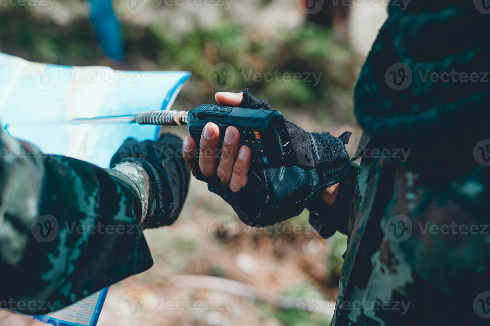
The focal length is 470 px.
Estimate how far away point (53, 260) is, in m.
0.390
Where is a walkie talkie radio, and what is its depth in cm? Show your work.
Pixel: (244, 119)
Endpoints: (60, 121), (289, 139)
Size in the image = sqrt((289 - 60)^2 + (139 - 121)^2) = 230 px
Real size: about 24.9 cm
Depth = focal length * real size / size in the image = 470 * 24.9 / 230 = 50.9 cm
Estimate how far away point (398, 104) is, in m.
0.398
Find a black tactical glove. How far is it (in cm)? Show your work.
Pixel: (286, 180)
Endpoints: (232, 207), (350, 135)
Size in the image = sqrt((350 - 232)^2 + (207 - 135)^2) = 138 px
Real size: about 15.9 cm
Depth = focal length * real size / size in the image = 470 * 15.9 / 138 = 54.2 cm
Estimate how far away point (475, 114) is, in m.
0.360
